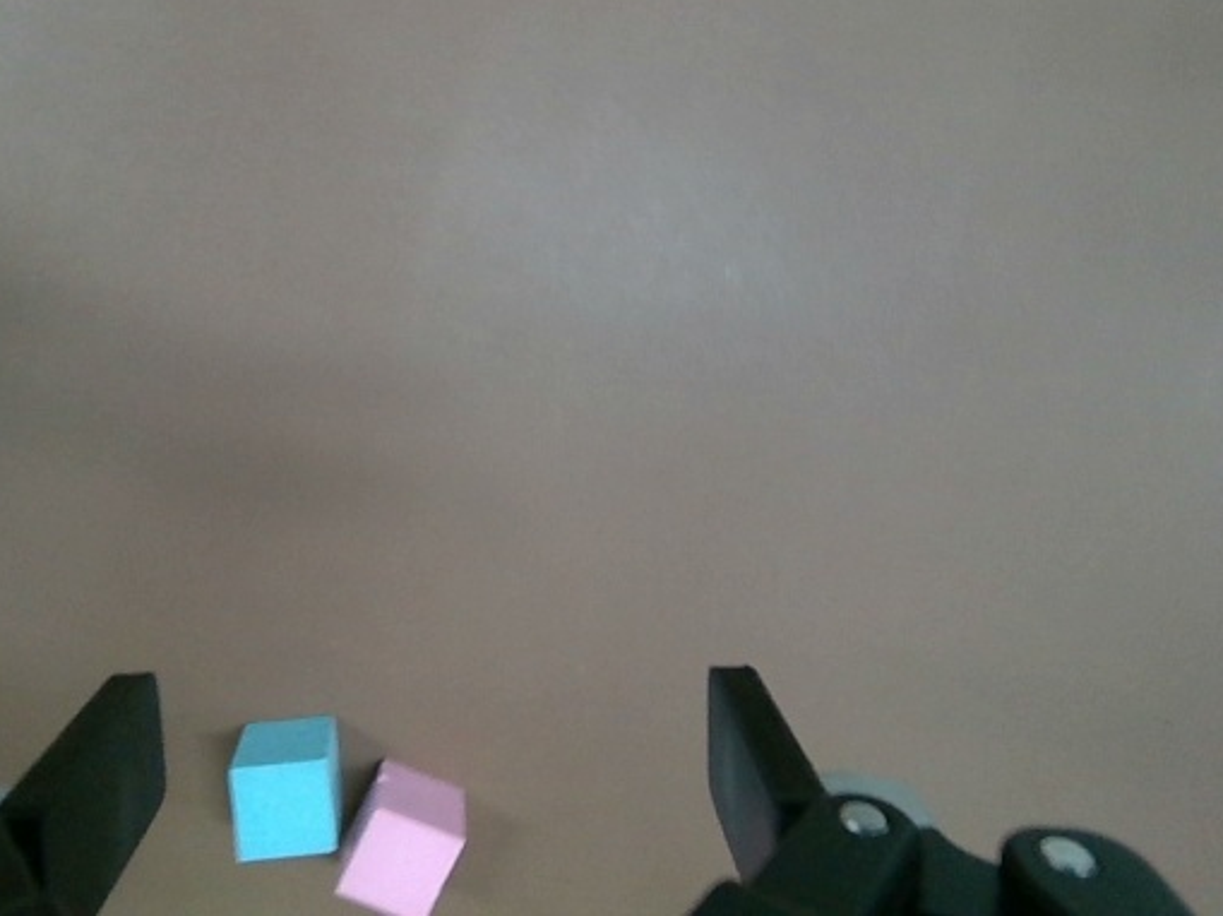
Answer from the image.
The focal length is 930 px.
**What's the straight distance from the purple cube at (404, 842) over to the blue block at (287, 772)?**
~8.6 cm

**How much is the width of the blue block at (287, 772)?**
Approximately 6.5 cm.

